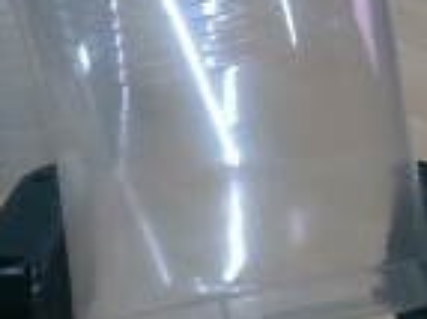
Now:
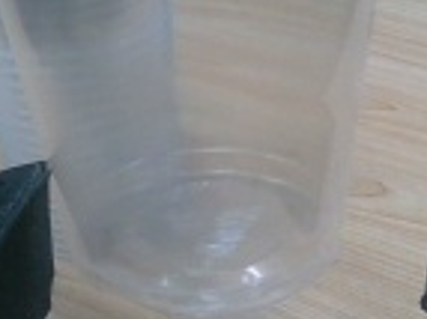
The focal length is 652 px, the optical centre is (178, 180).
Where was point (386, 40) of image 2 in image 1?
out of view
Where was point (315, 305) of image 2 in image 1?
hidden
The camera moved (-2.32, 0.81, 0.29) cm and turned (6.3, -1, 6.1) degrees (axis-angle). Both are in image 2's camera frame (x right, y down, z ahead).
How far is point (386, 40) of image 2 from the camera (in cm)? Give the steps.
Same point in image 1: out of view, so can't triangulate
Estimated depth ~ 38.1 cm
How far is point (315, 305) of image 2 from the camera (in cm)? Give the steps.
Same point in image 1: hidden, so can't triangulate
Estimated depth ~ 23.2 cm
